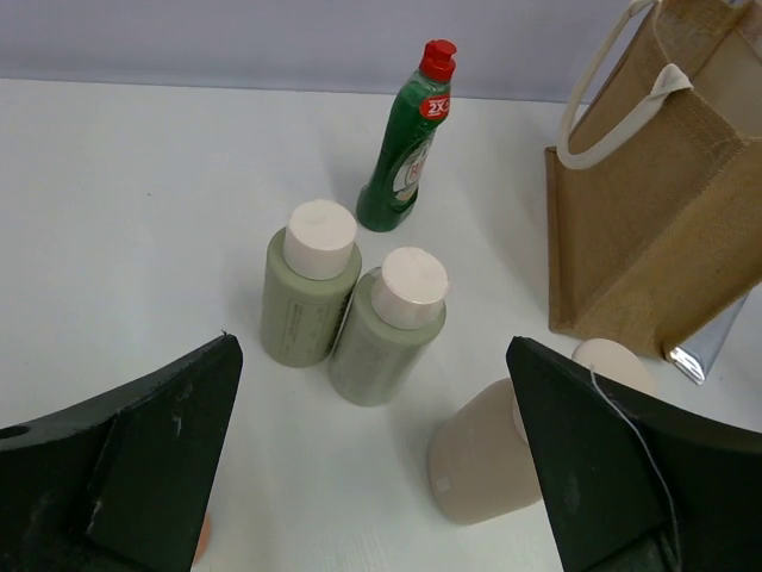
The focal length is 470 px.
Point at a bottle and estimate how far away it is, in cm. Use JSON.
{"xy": [387, 199], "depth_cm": 49.1}
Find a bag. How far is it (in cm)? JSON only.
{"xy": [655, 209], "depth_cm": 38.9}
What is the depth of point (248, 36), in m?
0.580
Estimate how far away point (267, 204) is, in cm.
51.0
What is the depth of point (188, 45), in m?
0.567
